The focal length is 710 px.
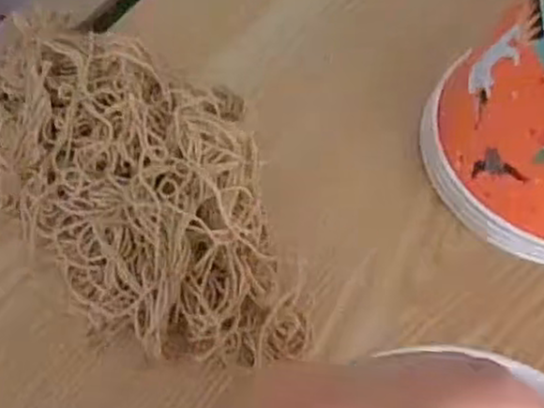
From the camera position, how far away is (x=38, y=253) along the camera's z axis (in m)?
0.426

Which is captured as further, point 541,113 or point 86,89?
point 86,89

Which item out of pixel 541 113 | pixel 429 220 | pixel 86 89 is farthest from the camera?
pixel 429 220

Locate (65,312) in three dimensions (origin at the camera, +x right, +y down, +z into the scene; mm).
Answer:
(-125, 67, 418)

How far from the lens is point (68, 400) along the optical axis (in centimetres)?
40.4

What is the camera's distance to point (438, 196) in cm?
49.9

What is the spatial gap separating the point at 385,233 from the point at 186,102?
156 millimetres

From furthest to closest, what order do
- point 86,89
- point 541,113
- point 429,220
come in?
point 429,220 → point 86,89 → point 541,113

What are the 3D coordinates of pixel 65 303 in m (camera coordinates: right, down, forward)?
(-0.126, 0.061, 0.420)

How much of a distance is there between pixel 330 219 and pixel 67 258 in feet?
0.571

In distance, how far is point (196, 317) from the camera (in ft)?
1.351

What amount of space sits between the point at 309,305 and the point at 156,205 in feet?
0.366

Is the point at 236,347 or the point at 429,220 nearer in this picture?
the point at 236,347

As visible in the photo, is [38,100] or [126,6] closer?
[38,100]

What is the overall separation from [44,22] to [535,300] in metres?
0.375

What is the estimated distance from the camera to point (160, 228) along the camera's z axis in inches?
16.37

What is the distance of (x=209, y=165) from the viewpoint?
0.423 metres

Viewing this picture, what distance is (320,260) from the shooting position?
18.22 inches

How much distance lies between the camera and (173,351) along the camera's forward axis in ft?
1.339

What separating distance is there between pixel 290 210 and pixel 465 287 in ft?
0.383

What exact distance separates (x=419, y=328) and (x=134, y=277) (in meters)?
0.176

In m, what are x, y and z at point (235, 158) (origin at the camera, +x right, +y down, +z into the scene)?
(-0.023, -0.027, 0.436)

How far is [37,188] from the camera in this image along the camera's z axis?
42.8 cm
